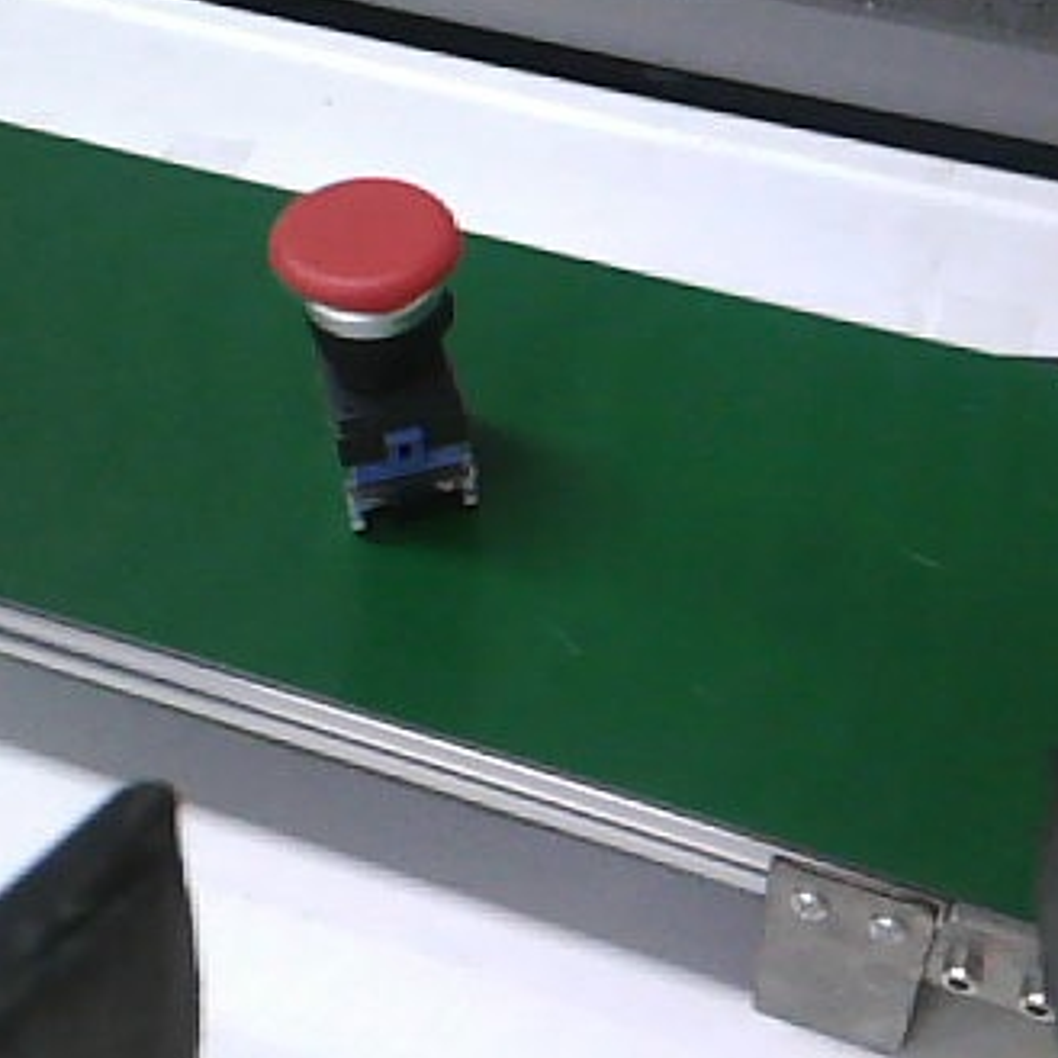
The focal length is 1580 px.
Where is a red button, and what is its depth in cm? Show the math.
Position in the image: (371, 242)
Endpoints: (271, 246), (461, 246)
Size in pixels = 461 - 271 = 190 px
Actual size ~ 3.7 cm
Distance from the camera = focal length * actual size / size in pixels = 1580 * 3.7 / 190 = 30.8 cm
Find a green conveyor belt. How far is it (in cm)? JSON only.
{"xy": [792, 580], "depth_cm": 35.1}
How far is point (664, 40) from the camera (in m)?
0.576
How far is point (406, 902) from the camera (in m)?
0.377
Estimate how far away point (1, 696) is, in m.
0.416
